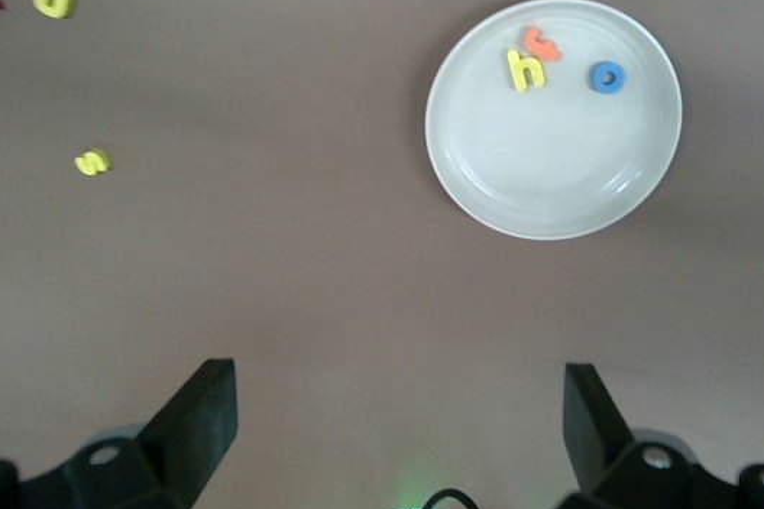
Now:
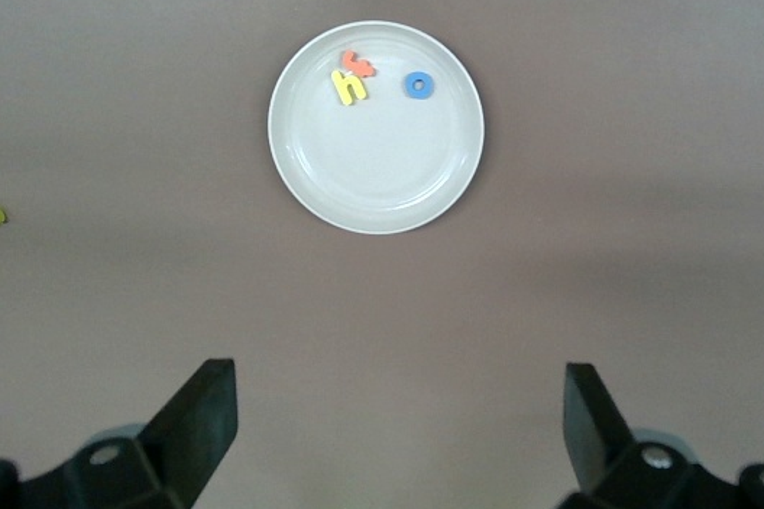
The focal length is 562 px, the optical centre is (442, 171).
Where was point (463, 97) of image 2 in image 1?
[659, 98]
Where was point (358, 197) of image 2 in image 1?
[510, 193]
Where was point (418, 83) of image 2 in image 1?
[608, 75]
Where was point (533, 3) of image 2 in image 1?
out of view
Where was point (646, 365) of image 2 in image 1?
out of view
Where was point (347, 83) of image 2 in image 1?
[525, 65]
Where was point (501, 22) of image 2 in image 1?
[724, 14]
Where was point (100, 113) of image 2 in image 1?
[224, 62]
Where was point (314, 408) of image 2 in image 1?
[420, 391]
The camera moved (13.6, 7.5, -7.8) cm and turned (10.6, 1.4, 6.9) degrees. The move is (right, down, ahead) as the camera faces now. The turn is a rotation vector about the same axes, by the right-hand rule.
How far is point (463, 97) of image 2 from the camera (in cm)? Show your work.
Match in image 1: (659, 98)
Lens distortion: small
Without the rotation = (659, 98) rotated by (-10.6, -1.4, -6.9) degrees = (637, 178)
Shift in x = 637 - 463 = 174 px
Pixels from centre = 637 - 442 = 195 px
Depth = (focal length * move right - pixels from centre * move ahead) / shift = (562 * 13.6 - 195 * (-7.8)) / 174 = (7643.2 - (-1521)) / 174 = 9164.2 / 174 = 52.7 cm
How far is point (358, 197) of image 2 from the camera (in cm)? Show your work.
Match in image 1: (510, 193)
Lens distortion: small
Without the rotation = (510, 193) rotated by (-10.6, -1.4, -6.9) degrees = (506, 291)
Shift in x = 506 - 358 = 148 px
Pixels from centre = 506 - 442 = 64 px
Depth = (focal length * move right - pixels from centre * move ahead) / shift = (562 * 13.6 - 64 * (-7.8)) / 148 = (7643.2 - (-499.2)) / 148 = 8142.4 / 148 = 55.0 cm
